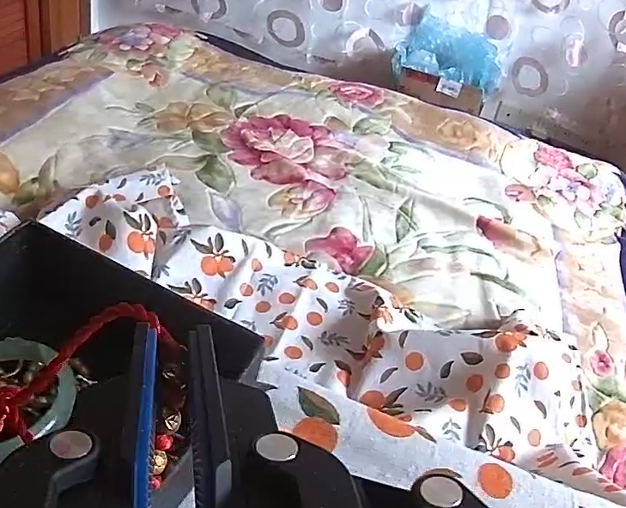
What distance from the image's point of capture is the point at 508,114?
1825 millimetres

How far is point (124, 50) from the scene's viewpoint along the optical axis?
3.816ft

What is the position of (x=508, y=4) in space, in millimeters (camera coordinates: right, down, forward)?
(750, -843, 1655)

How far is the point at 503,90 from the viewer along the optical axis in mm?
1810

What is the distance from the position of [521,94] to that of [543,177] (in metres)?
0.81

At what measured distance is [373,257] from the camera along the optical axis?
79.9cm

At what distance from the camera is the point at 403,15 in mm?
1785

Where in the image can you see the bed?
(391, 407)

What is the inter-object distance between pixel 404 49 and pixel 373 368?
1500mm

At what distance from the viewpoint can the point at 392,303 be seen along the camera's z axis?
2.308 feet

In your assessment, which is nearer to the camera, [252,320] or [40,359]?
[40,359]

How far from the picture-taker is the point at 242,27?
194.6cm

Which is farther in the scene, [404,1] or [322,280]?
[404,1]

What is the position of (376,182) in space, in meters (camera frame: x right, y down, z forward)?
(0.121, -0.130, 0.979)

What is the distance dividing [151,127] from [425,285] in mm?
606

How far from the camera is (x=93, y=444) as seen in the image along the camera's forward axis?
7.5 cm

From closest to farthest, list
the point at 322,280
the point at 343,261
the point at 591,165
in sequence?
the point at 322,280 < the point at 343,261 < the point at 591,165

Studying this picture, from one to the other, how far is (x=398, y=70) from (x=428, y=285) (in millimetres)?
1172
